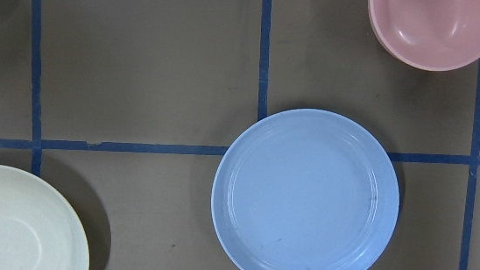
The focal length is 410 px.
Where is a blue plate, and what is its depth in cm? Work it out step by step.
Pixel: (305, 199)
Opposite edges: (238, 267), (371, 135)
Apparent size = √((371 - 238)² + (267 - 135)²) = 187 px
Actual size ≈ 20.3 cm
Distance = focal length × actual size / apparent size = 410 × 20.3 / 187 = 44.5 cm
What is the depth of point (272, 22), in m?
0.439
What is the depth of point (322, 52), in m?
0.444
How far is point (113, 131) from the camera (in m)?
0.448
